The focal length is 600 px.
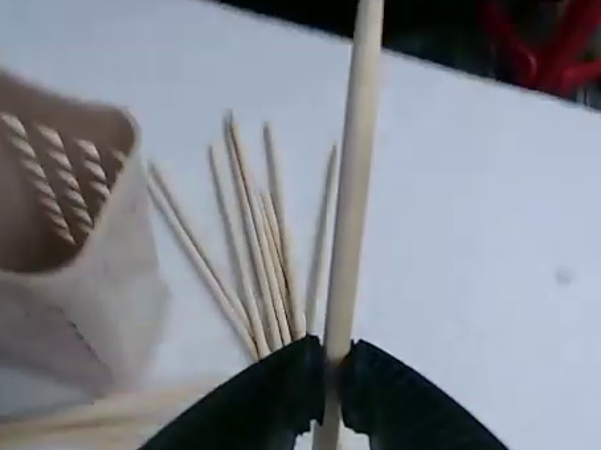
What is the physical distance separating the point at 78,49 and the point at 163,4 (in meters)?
0.07

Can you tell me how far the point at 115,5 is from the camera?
460 mm

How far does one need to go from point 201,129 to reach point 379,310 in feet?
0.57

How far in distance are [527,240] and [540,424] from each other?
12.8cm

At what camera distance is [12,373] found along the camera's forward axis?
33.2cm

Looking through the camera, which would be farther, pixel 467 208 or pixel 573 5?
pixel 573 5

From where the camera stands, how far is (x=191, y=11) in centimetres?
46.7

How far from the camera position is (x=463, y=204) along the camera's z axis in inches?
16.48

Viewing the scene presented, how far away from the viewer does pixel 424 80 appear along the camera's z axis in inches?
18.29

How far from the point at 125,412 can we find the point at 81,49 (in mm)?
252

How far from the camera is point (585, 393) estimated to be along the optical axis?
1.197 feet

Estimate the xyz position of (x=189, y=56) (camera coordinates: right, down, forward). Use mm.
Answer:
(-78, -121, 448)

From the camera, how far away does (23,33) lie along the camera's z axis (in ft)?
1.44

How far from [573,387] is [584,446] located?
37 millimetres

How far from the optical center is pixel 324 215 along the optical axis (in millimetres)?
403

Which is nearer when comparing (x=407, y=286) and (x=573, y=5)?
(x=407, y=286)

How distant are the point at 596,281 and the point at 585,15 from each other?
941 millimetres

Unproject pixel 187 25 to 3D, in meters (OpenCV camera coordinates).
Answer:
(-0.082, -0.146, 0.460)

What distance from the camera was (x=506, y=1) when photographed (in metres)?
1.37

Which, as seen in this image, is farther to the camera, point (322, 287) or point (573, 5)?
point (573, 5)

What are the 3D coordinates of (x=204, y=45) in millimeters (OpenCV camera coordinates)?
(-69, -130, 454)
